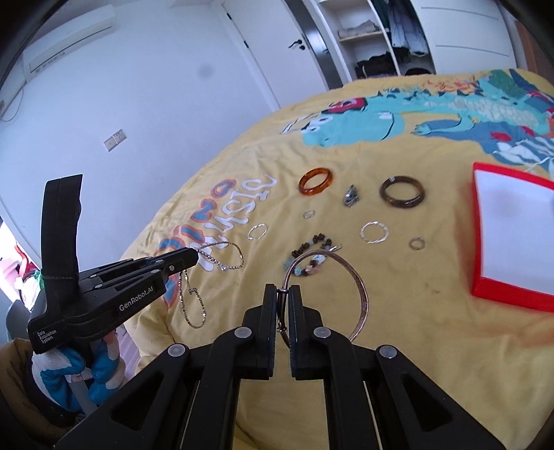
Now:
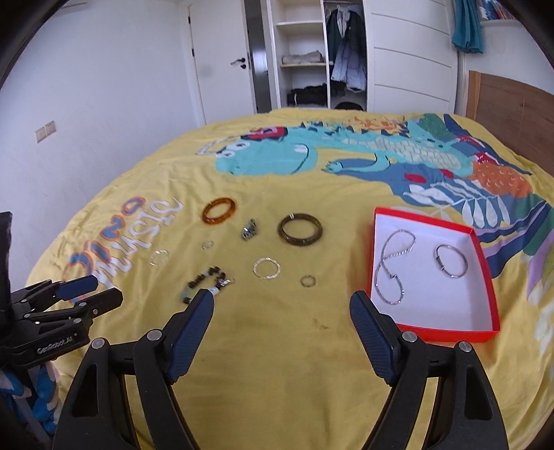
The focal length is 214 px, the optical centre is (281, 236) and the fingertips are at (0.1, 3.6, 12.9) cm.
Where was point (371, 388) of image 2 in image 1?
[478, 360]
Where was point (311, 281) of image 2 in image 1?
[420, 243]
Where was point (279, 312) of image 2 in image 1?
[390, 277]
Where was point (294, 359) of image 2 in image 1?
[405, 327]
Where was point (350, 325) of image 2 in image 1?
[462, 289]
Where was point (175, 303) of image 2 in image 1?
[278, 273]
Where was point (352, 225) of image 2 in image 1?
[453, 185]
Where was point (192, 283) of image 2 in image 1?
[296, 252]
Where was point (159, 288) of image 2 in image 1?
[260, 261]
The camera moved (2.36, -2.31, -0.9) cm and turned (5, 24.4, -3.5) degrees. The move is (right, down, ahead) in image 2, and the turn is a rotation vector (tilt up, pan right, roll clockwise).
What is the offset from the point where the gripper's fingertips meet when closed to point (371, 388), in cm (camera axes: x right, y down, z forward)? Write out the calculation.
In image 1: (478, 360)
Lens distortion: too large to triangulate
Depth by eye: about 16.6 cm
Right of the camera: about 9.3 cm
Down from the camera: about 15.9 cm
From the fingertips = (right, down, depth) - fingertips = (9.3, 15.9, 16.6) - (0.1, 3.6, 12.9) = (9.2, 12.3, 3.7) cm
Would the fingertips close on that exact spot? no
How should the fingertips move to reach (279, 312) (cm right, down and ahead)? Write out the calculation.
In image 1: (390, 277)
Lens distortion: significant, but it mostly cancels in the depth
Without the rotation = (390, 277) rotated by (-5, -24.4, 3.5) degrees = (289, 295)
Shift in y = 295 - 312 = -17 px
Pixels from centre = 295 - 236 = 59 px
Depth = (focal length * move down - pixels from centre * move ahead) / shift = (214 * (-2.31) - 59 * (-0.9)) / (-17) = (-494.34 - (-53.1)) / (-17) = -441.24 / (-17) = 26.0 cm
Right of the camera: about -0.3 cm
Down from the camera: about 9.7 cm
From the fingertips = (right, down, depth) - fingertips = (-0.3, 9.7, 26.0) - (0.1, 3.6, 12.9) = (-0.4, 6.1, 13.1) cm
Would the fingertips close on that exact spot? no
